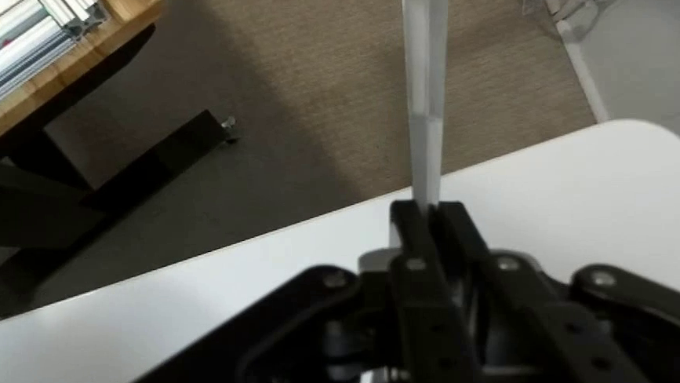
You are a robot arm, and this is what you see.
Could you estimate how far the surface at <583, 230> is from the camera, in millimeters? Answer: ~513 mm
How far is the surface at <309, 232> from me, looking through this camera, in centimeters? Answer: ~48.4 cm
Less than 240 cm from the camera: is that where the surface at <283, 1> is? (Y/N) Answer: Y
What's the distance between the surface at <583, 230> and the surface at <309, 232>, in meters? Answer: ~0.242 m
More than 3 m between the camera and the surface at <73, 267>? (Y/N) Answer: N
